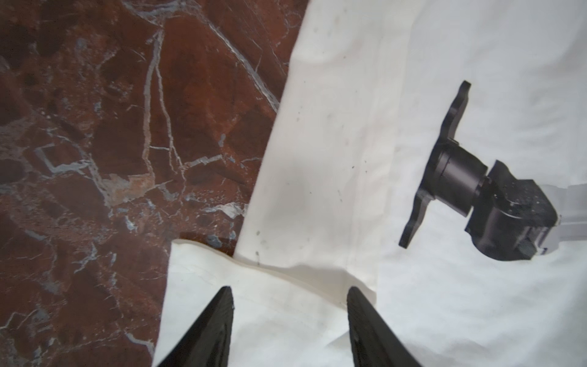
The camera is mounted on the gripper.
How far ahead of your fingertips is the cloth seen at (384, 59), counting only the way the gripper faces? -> 0.100 m
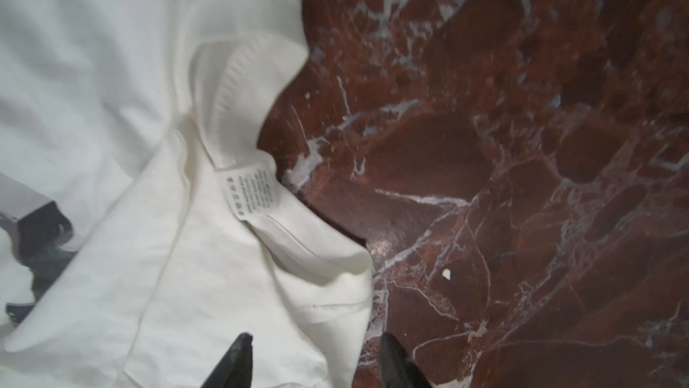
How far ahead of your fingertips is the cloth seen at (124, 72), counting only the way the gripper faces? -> 0.091 m
